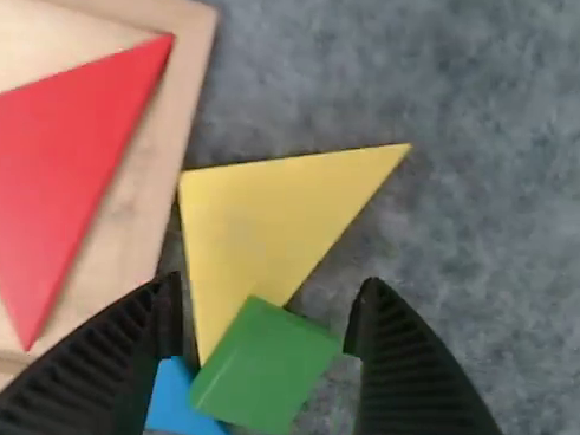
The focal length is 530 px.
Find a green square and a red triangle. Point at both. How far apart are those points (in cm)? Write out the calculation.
Green square: at (258, 378), depth ≈ 16.1 cm
Red triangle: at (32, 151), depth ≈ 15.3 cm
Difference in the image plane ≈ 9.4 cm
Depth difference = 16.1 - 15.3 = 0.8 cm
Total distance = √(difference in the image plane² + depth difference²) = √(9.4² + 0.8²) = 9.4 cm
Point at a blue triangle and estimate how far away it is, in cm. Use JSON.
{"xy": [170, 411], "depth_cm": 16.6}
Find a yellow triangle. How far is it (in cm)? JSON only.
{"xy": [262, 221], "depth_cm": 16.3}
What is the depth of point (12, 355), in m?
0.161
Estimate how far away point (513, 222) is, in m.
0.176
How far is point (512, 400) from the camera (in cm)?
18.3
